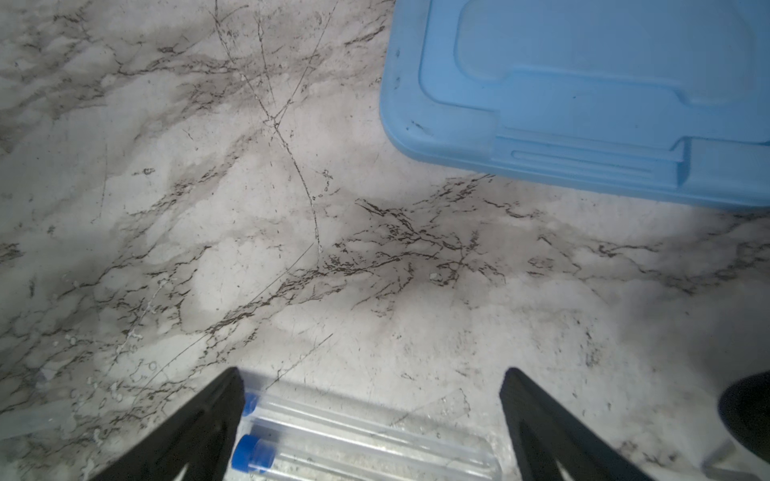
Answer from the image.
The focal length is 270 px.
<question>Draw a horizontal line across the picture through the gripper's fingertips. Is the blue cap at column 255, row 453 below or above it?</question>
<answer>below</answer>
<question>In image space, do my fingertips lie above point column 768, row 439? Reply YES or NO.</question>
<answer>YES</answer>
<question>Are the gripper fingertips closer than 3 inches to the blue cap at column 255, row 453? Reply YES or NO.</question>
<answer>NO</answer>
